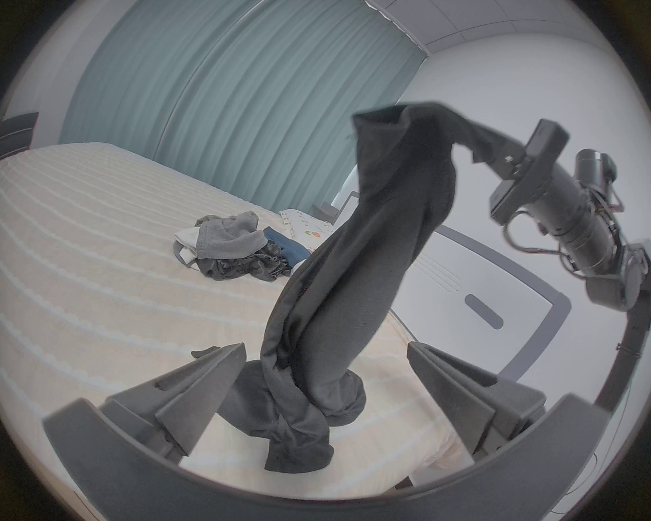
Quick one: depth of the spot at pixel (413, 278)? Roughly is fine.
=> 28 in
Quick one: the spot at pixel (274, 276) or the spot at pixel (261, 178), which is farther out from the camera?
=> The spot at pixel (261, 178)
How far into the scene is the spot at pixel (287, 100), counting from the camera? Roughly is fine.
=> 45 in
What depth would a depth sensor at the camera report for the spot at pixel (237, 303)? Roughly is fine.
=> 14 in
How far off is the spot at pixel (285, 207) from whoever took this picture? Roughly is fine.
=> 65 in
